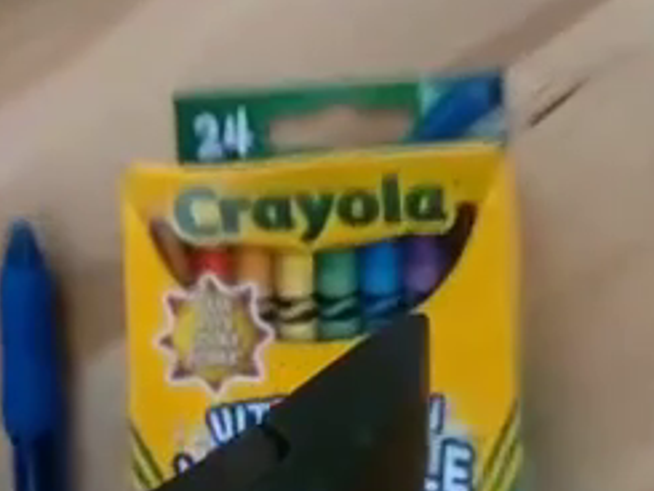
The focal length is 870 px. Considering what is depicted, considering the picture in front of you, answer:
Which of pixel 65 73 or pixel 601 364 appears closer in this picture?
pixel 601 364

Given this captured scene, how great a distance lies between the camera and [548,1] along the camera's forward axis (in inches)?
6.89

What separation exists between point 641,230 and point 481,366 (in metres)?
0.05

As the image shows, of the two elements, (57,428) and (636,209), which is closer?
(636,209)

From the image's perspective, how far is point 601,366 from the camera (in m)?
0.17

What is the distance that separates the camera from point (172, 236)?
17.2 centimetres

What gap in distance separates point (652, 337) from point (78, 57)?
0.450 ft

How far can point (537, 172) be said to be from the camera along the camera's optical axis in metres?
0.18

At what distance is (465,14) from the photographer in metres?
0.18

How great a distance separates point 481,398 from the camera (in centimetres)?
15.9

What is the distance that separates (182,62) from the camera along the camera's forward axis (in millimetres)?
194

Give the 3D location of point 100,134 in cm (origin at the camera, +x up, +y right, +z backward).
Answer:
(2.4, -4.8, -19.8)

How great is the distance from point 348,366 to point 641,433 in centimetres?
10.6

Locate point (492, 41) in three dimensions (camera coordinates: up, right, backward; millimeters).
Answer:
(43, 35, -178)

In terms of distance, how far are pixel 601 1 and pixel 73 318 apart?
0.13 meters

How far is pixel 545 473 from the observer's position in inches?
6.92

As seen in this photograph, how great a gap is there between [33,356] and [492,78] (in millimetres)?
111

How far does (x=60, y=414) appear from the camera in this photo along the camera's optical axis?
0.20 m

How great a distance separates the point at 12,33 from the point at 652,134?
5.54 inches

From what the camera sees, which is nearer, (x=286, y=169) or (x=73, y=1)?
(x=286, y=169)

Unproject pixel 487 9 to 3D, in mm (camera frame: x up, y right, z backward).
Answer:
(50, 34, -178)
